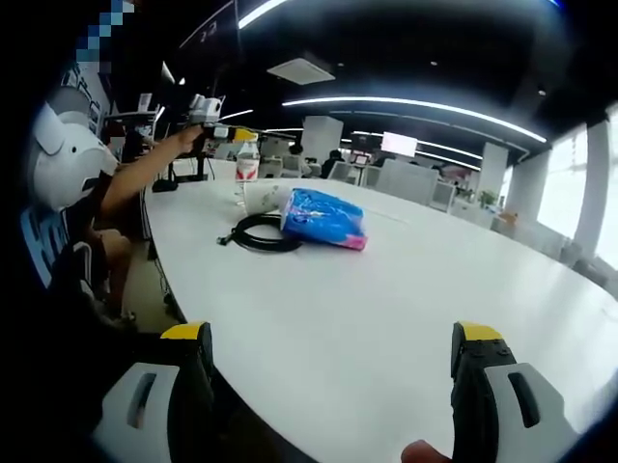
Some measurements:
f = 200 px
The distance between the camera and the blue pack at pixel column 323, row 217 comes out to 31.7cm.
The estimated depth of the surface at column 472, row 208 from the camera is 254.5cm.
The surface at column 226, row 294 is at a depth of 18.2cm.
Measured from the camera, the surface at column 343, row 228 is 32.0cm away.
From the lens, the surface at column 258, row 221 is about 36.5cm away.
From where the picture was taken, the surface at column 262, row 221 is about 37.1cm away.
